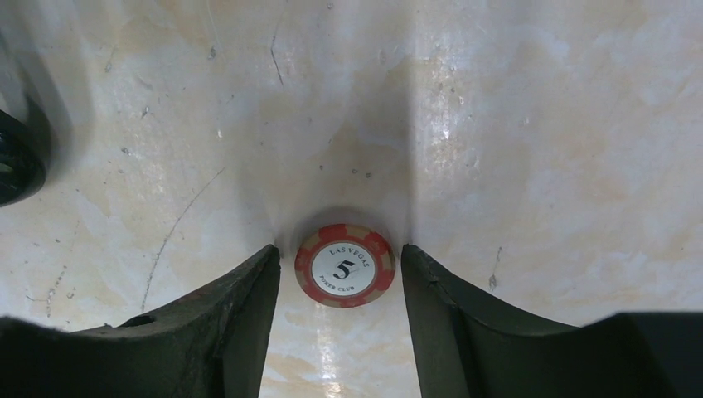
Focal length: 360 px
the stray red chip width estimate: 4.0 cm.
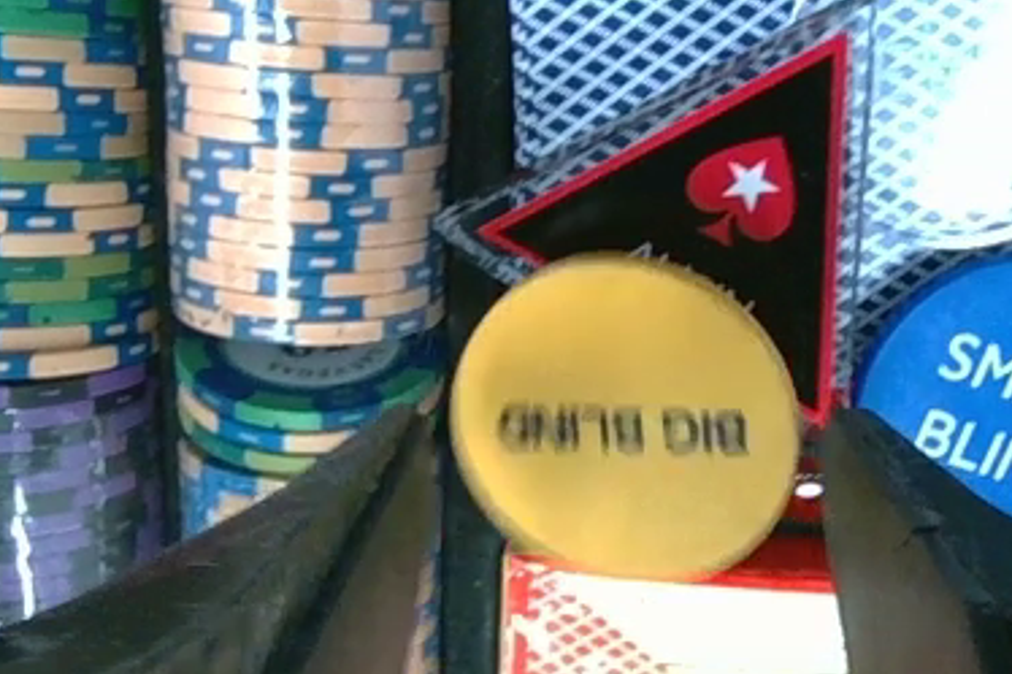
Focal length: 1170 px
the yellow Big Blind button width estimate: 4.5 cm.
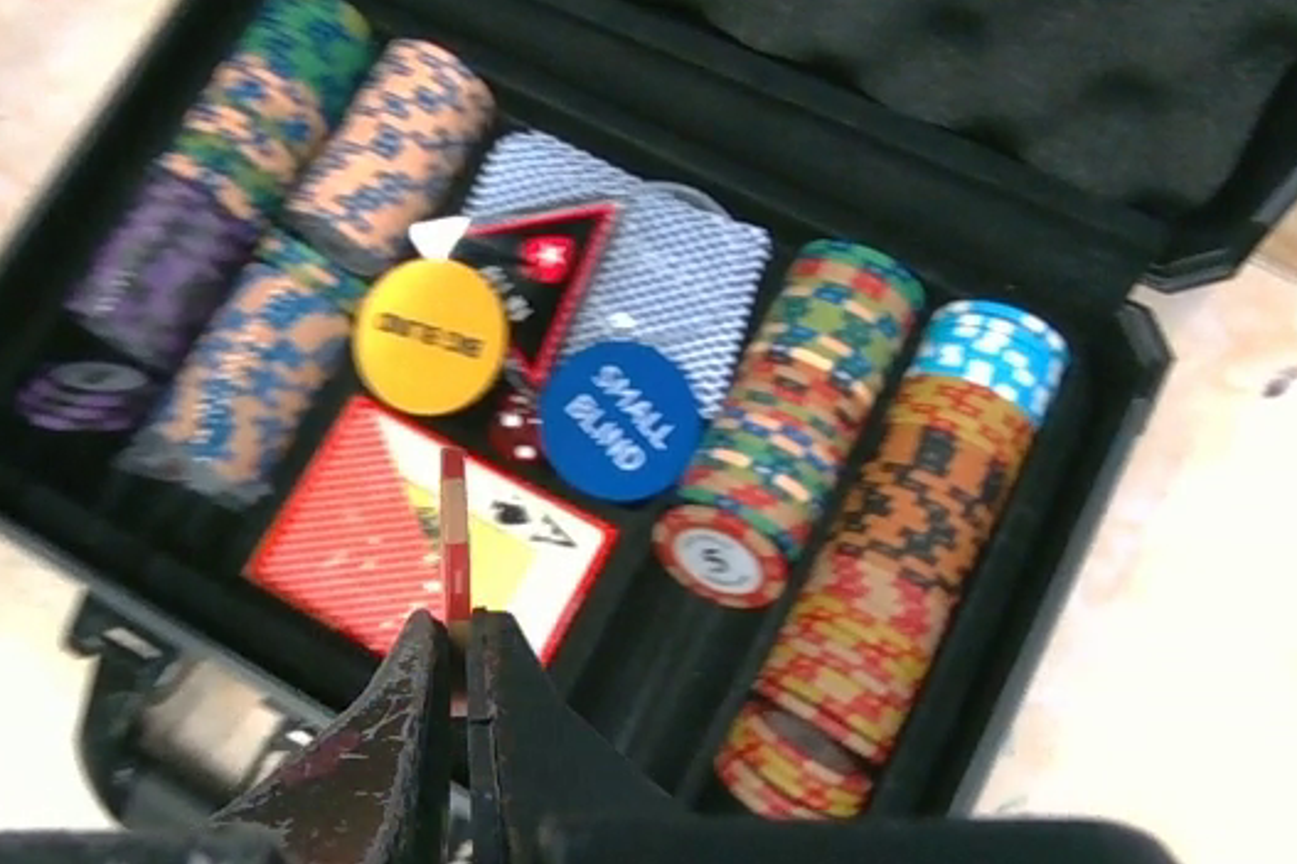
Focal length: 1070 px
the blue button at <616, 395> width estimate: 4.7 cm.
